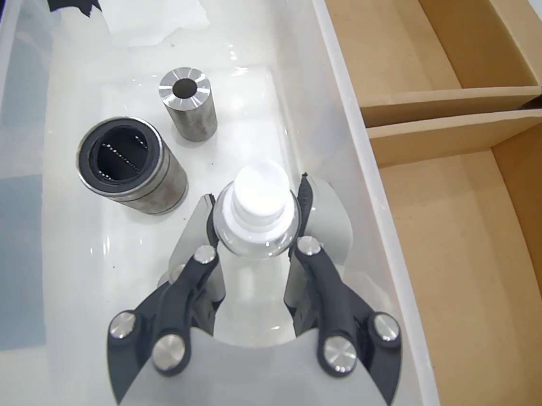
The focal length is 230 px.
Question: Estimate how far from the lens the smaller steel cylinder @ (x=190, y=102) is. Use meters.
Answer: Approximately 0.165 meters.

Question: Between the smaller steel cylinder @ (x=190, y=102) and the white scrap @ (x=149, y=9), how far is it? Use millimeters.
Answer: Roughly 78 millimeters in a straight line.

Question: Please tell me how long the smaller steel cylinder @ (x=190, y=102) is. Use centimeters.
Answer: 5.9 centimeters, roughly.

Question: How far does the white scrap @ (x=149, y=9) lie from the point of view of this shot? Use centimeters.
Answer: That's 16.2 centimeters.

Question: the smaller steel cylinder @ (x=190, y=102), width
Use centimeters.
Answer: I'd estimate 3.7 centimeters.

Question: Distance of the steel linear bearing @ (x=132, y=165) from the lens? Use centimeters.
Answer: About 17.6 centimeters.

